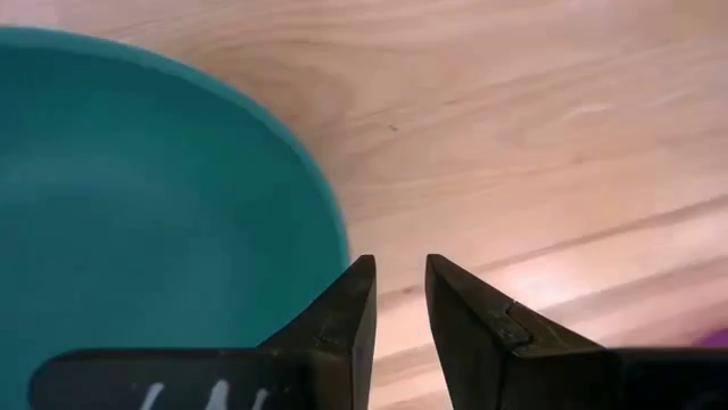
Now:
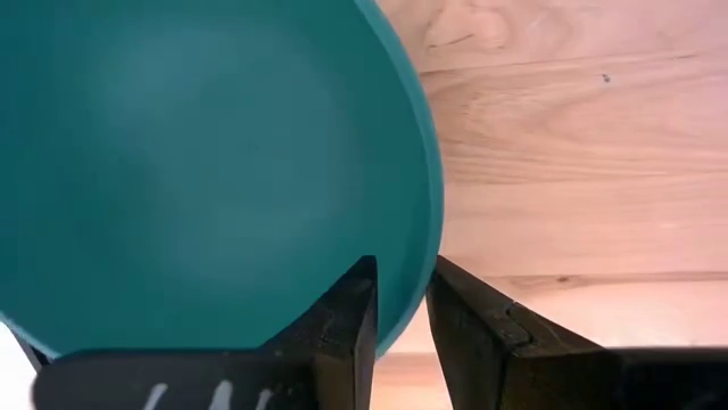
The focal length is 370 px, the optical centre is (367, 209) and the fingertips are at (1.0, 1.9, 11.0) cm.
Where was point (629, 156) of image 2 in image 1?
[430, 185]
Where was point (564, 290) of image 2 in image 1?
[408, 301]
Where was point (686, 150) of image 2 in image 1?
[471, 172]
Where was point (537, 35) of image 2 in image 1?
[323, 101]
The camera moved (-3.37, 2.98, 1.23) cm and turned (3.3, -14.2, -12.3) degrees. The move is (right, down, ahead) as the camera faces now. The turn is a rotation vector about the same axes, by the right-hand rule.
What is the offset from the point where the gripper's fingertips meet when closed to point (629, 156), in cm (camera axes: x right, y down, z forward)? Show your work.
In image 1: (430, 185)
Lens distortion: small
With the camera's turn undone = (430, 185) rotated by (-3.3, 14.2, 12.3) degrees = (532, 231)
Disparity in x = 532 - 629 = -97 px
Pixels from centre = 532 - 367 = 165 px
Depth = (focal length · move right - pixels from centre · move ahead) / disparity = (370 · (-3.37) - 165 · 1.23) / (-97) = (-1246.9 - 202.95) / (-97) = -1449.85 / (-97) = 14.9 cm
Right of the camera ≈ 10.7 cm
Down from the camera ≈ -2.2 cm
From the fingertips = (right, down, depth) - fingertips = (10.7, -2.2, 14.9) - (1.0, 1.9, 11.0) = (9.7, -4.1, 3.9) cm
Between the fingers? no
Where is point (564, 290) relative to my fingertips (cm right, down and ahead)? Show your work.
In image 1: (408, 301)
Lens distortion: small
With the camera's turn undone = (408, 301) rotated by (-3.3, 14.2, 12.3) degrees = (481, 347)
Disparity in x = 481 - 564 = -83 px
Pixels from centre = 481 - 367 = 114 px
Depth = (focal length · move right - pixels from centre · move ahead) / disparity = (370 · (-3.37) - 114 · 1.23) / (-83) = (-1246.9 - 140.22) / (-83) = -1387.12 / (-83) = 16.7 cm
Right of the camera = (x - centre x) · depth / focal length = (564 - 367) · 16.7 / 370 = 8.9 cm
Down from the camera = (y - centre y) · depth / focal length = (290 - 209) · 16.7 / 370 = 3.7 cm
From the fingertips = (right, down, depth) - fingertips = (8.9, 3.7, 16.7) - (1.0, 1.9, 11.0) = (7.9, 1.8, 5.7) cm
Between the fingers? no
